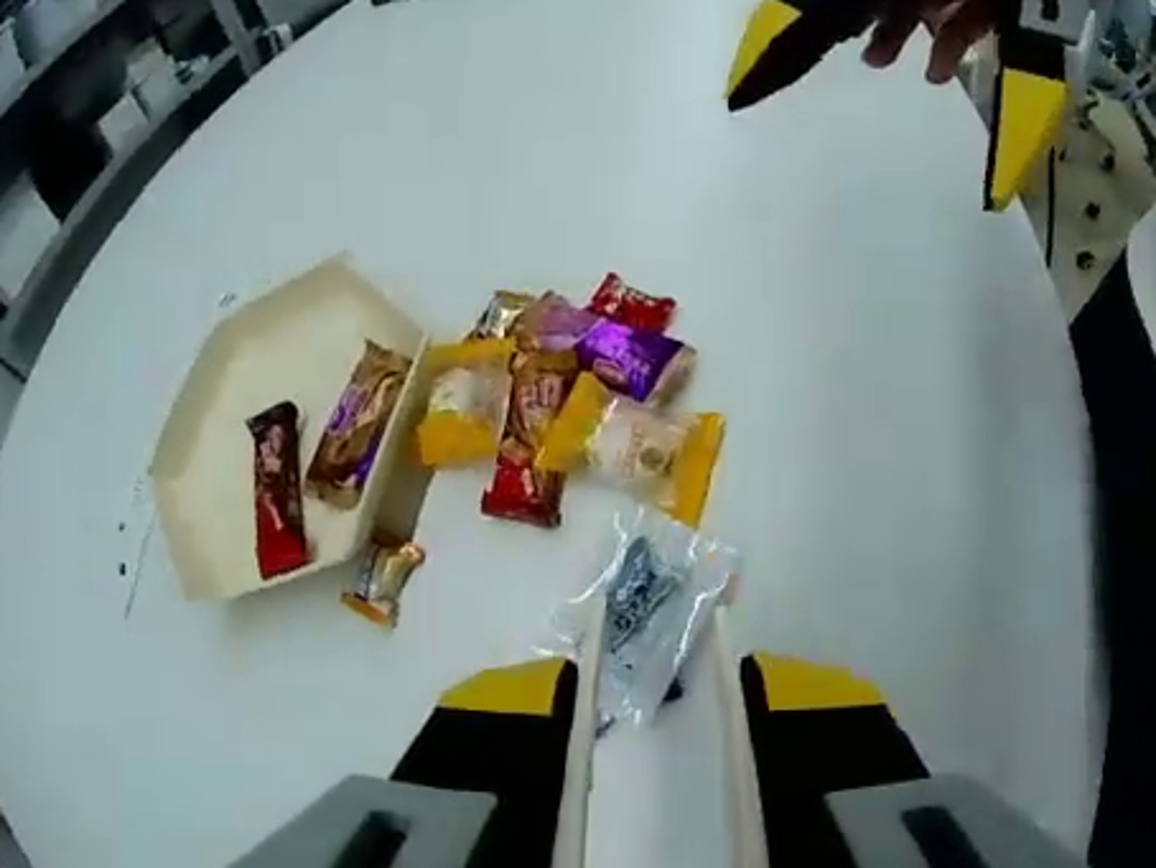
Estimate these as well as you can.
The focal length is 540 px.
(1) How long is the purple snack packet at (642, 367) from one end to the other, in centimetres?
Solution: about 5.2 centimetres
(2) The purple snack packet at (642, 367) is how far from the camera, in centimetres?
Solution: about 24.5 centimetres
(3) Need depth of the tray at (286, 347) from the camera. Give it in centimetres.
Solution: about 28.6 centimetres
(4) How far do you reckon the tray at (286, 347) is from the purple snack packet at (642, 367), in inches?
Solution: about 9.4 inches
